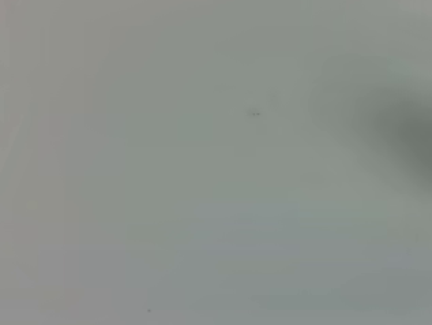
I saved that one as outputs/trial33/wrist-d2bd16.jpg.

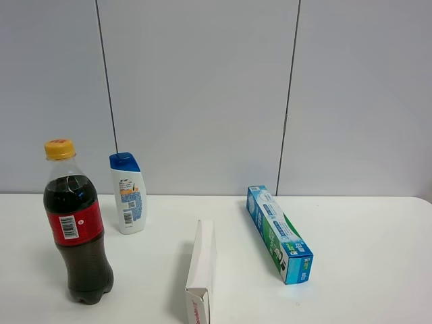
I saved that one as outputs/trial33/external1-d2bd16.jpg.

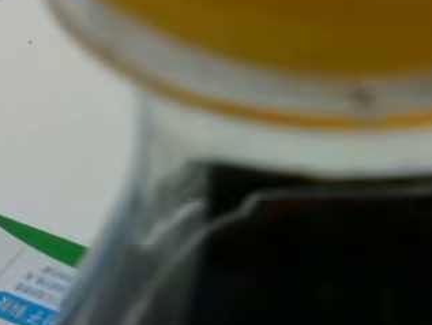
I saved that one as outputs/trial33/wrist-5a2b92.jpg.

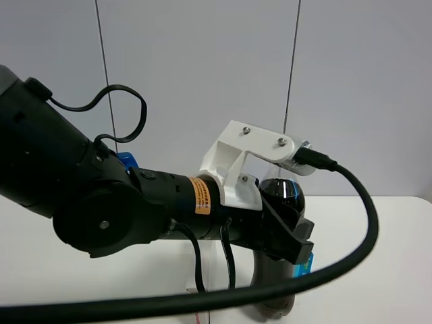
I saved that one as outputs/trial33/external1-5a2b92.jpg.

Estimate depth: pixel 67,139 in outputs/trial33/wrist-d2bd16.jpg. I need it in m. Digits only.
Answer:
0.481
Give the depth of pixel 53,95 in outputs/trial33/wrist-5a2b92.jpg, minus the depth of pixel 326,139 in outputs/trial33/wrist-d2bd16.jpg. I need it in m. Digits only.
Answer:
-0.066
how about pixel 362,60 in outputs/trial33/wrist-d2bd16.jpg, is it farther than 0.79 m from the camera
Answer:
No.
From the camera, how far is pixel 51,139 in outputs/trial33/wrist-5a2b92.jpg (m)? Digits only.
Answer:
0.373
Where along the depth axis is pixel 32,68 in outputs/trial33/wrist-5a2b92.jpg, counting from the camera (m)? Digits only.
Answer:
0.412
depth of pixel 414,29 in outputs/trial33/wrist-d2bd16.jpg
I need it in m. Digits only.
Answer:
0.515
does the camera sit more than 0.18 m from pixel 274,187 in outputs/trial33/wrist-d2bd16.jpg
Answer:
Yes.
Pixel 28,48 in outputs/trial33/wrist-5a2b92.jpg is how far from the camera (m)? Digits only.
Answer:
0.424
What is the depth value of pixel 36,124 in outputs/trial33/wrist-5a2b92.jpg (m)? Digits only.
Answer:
0.380
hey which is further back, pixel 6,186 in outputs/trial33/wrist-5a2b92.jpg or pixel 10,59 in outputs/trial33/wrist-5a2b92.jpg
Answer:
pixel 10,59 in outputs/trial33/wrist-5a2b92.jpg
